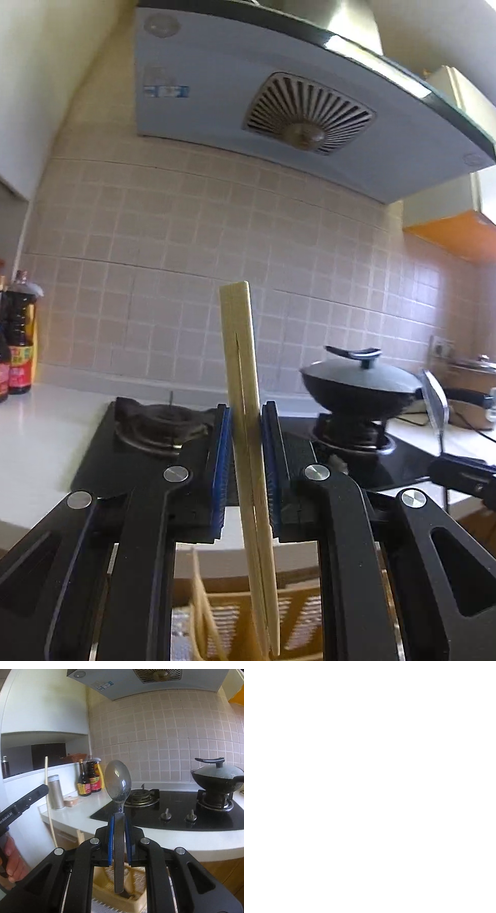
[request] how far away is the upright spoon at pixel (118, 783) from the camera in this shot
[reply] Close to 5.0 in.
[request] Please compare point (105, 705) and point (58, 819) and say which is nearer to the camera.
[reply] Point (58, 819) is closest.
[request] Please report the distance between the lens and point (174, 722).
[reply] Roughly 25.1 in.
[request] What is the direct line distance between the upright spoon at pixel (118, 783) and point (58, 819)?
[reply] Roughly 19.5 in in a straight line.
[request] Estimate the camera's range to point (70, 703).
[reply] Maybe 26.5 in.
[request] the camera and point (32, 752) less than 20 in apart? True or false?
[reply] false
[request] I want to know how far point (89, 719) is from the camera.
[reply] Somewhere near 35.4 in.
